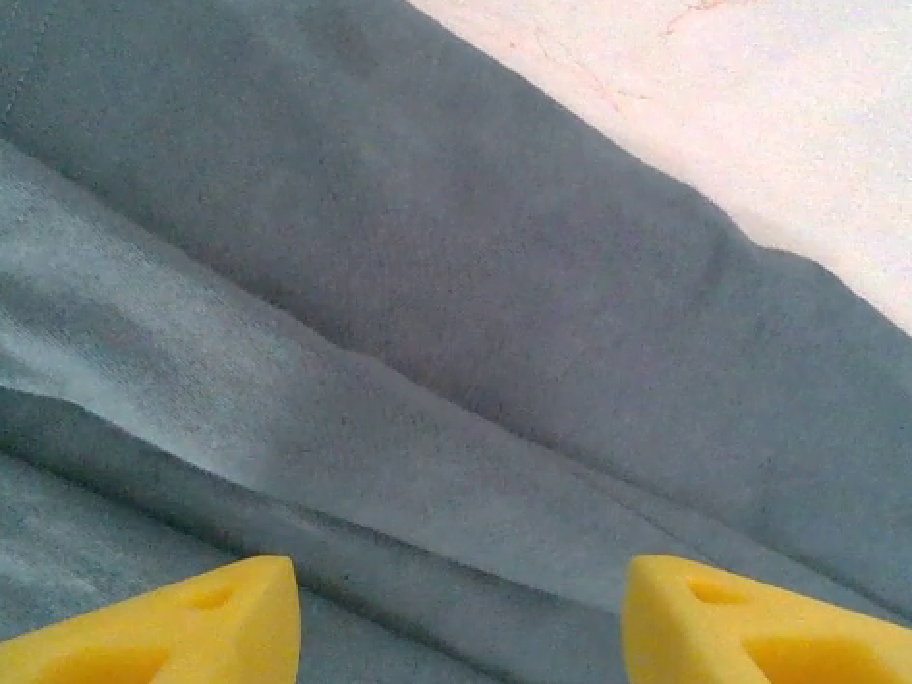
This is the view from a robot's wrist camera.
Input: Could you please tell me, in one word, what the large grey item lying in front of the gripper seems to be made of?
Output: Fabric
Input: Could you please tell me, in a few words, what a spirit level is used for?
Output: Checking whether a surface is level
Input: What is the depth gap between the gripper fingertips and the cloth near [313, 331], along the approach direction only in mm? Leave out the unit.
Output: 83
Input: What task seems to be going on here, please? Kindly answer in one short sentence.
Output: The gripper seems to be getting ready to handle a grey cloth.
Input: Left/right offset of the cloth near [313, 331] with respect to the end effector in mm?
Output: left: 33
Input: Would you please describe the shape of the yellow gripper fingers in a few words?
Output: Tapered, with openings in them
